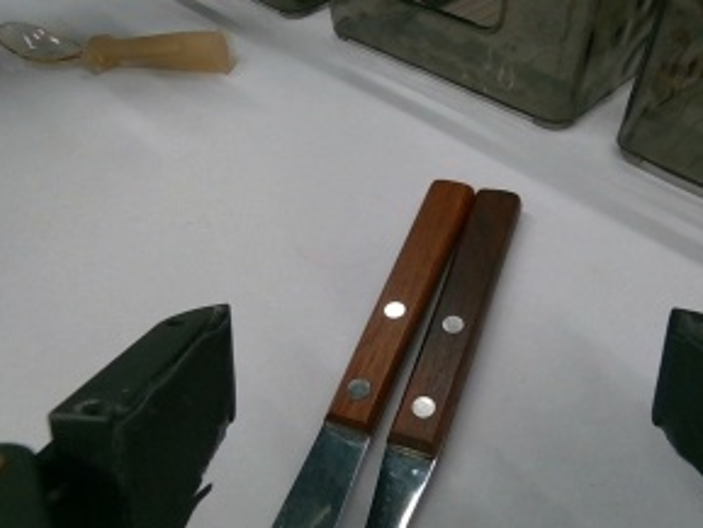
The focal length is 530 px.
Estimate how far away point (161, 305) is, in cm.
17.1
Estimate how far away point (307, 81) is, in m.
0.259
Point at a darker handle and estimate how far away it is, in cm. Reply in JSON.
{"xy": [422, 422], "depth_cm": 12.9}
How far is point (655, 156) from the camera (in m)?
0.191
